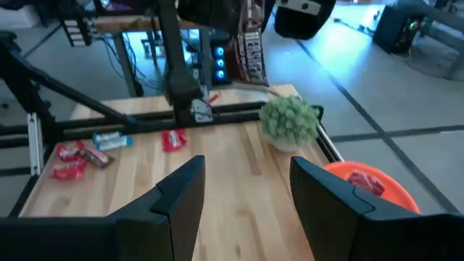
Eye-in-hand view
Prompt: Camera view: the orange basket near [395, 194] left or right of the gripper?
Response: right

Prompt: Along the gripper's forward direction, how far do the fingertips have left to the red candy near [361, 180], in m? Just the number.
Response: 0.283

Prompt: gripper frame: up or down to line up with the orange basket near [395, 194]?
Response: down

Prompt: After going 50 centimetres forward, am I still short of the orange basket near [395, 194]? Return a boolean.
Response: false

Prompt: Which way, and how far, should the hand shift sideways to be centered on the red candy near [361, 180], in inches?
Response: right 9.2

